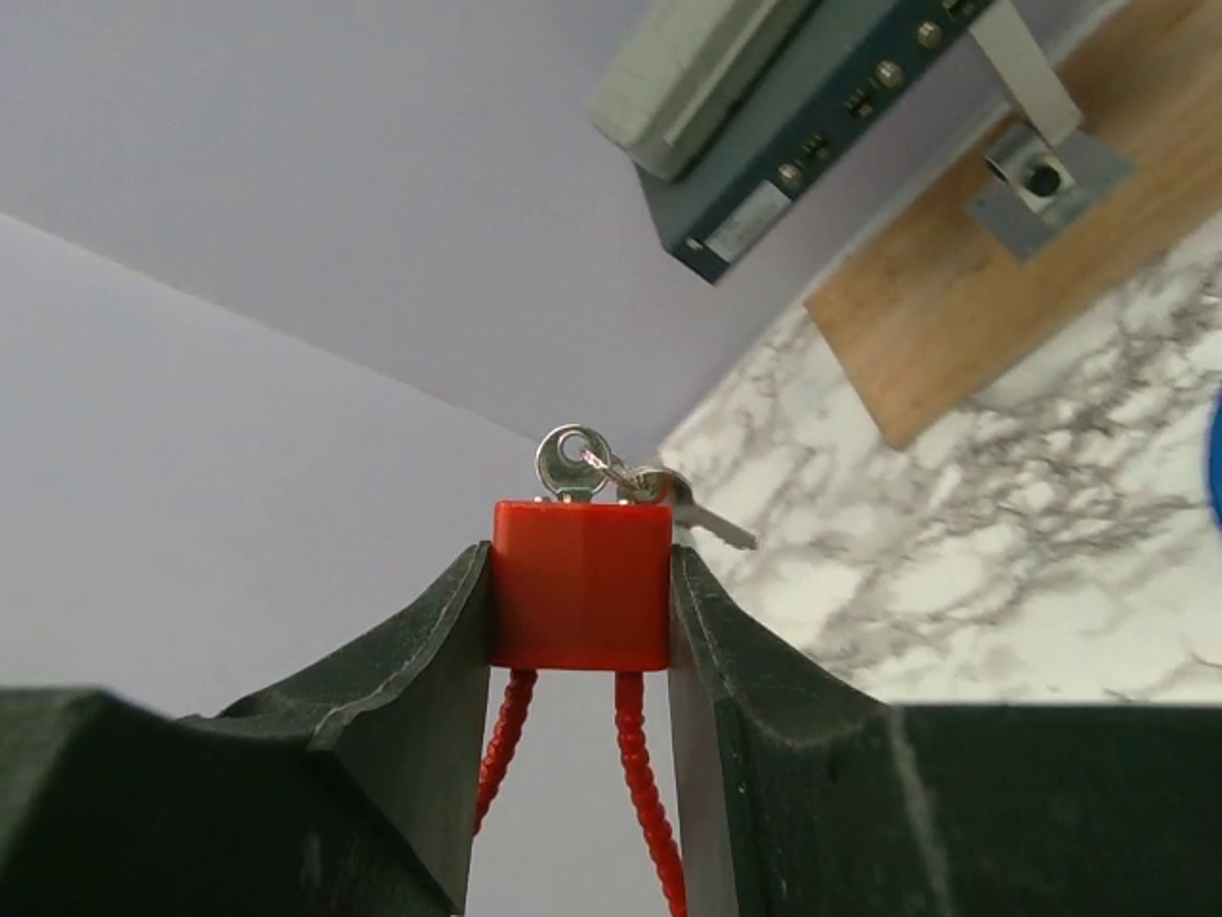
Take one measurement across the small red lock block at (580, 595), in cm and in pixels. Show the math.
Actual span ≈ 2.9 cm
Edge pixels: (580, 668), (582, 504)
Apparent span = √((582 − 580)² + (668 − 504)²) = 164 px
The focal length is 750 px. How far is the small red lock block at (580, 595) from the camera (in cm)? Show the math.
Distance = focal length × actual span ÷ apparent span = 750 × 2.9 ÷ 164 = 13.3 cm
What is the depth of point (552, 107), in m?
0.630
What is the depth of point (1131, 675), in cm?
47.1
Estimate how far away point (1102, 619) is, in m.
0.493
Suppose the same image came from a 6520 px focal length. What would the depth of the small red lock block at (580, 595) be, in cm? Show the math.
Distance = focal length × actual span ÷ apparent span = 6520 × 2.9 ÷ 164 = 115.3 cm
